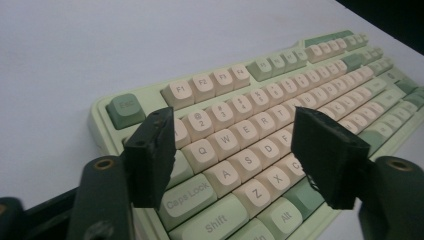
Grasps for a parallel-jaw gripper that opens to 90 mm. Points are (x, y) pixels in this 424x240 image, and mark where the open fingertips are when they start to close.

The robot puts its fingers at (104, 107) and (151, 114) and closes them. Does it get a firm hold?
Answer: No

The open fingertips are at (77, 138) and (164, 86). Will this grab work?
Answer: No

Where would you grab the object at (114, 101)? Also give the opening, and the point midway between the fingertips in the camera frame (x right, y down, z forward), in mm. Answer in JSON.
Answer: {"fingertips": [[95, 120], [153, 99]], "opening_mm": 37, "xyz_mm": [-52, -7, 133]}

